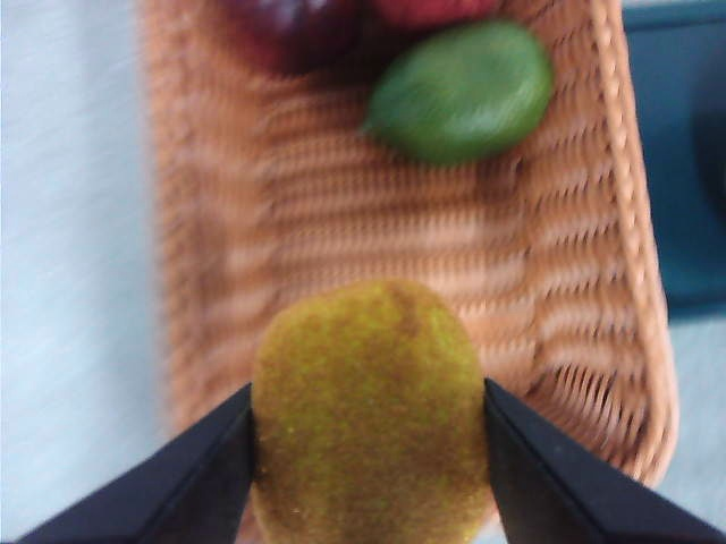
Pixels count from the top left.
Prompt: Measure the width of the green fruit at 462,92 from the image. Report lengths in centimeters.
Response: The green fruit at 462,92 is roughly 5.7 centimeters across.

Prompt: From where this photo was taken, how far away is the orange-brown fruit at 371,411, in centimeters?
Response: The distance between the lens and the orange-brown fruit at 371,411 is 10.2 centimeters.

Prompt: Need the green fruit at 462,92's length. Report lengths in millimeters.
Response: Based on the photo, the length of the green fruit at 462,92 is estimated at 83 millimeters.

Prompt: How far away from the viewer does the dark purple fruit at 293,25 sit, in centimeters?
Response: The depth of the dark purple fruit at 293,25 is 22.5 centimeters.

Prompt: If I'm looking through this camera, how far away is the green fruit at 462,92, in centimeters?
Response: The estimated depth of the green fruit at 462,92 from the camera is 21.9 centimeters.

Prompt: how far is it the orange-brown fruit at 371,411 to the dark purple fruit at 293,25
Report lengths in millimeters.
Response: As the crow flies, the orange-brown fruit at 371,411 to the dark purple fruit at 293,25 is 186 millimeters.

